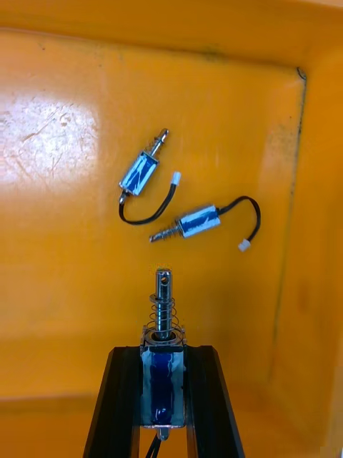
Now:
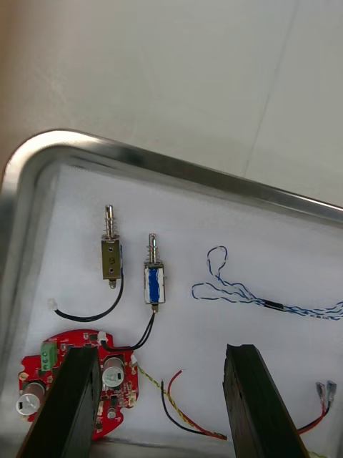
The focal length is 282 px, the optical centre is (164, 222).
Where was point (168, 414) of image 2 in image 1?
out of view
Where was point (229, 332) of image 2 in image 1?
out of view
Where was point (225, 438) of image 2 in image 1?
out of view
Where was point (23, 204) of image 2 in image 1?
out of view
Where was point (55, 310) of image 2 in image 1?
out of view
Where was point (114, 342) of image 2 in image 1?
out of view
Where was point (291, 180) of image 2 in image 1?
out of view
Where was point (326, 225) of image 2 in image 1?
out of view
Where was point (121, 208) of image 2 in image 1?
out of view
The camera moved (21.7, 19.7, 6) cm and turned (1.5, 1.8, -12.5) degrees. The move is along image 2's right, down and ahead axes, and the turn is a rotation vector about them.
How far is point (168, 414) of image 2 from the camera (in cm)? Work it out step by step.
In image 1: out of view, so can't triangulate
Estimated depth ~ 24.6 cm
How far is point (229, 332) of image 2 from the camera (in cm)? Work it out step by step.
In image 1: out of view, so can't triangulate
Estimated depth ~ 24.3 cm
